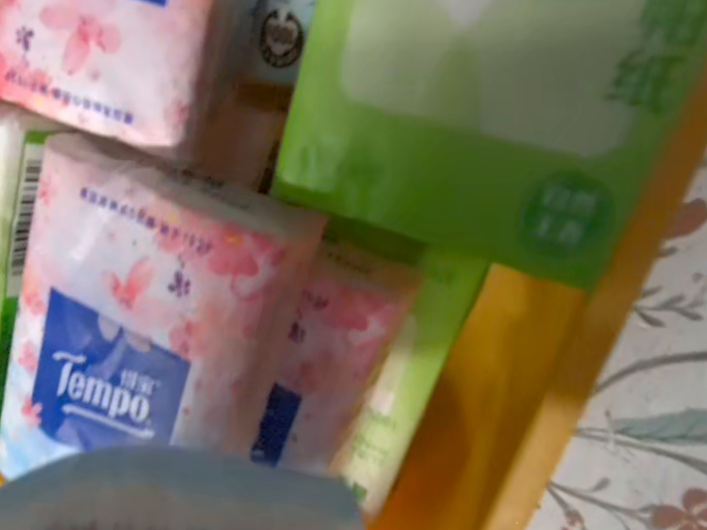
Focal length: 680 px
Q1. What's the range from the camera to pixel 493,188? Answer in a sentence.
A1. From the viewpoint of this photo, pixel 493,188 is 112 millimetres away.

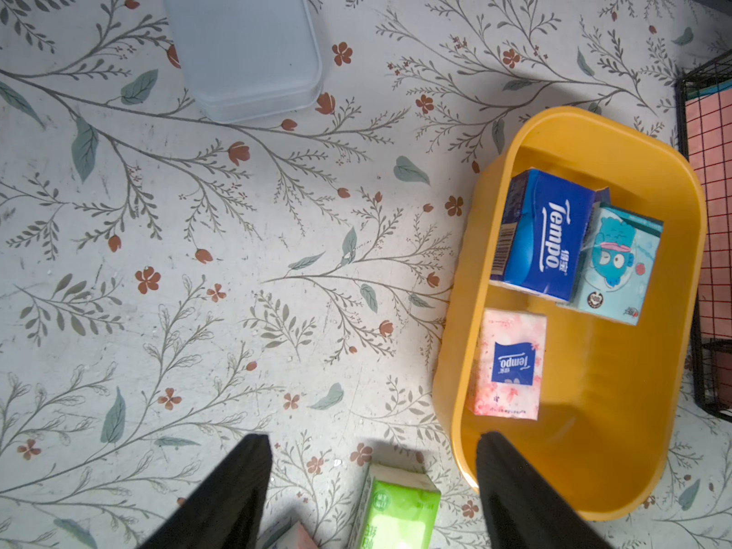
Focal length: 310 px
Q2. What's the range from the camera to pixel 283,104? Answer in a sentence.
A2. From the viewpoint of this photo, pixel 283,104 is 219 millimetres away.

